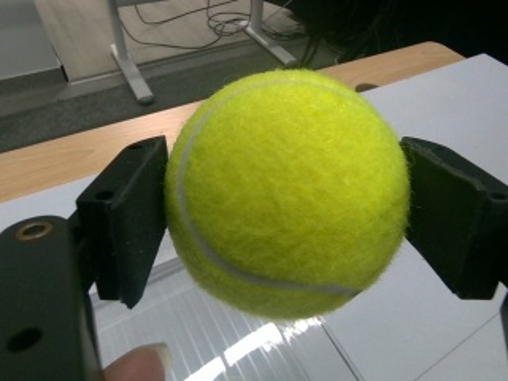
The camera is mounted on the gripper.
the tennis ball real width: 66 mm
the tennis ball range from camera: 81 mm
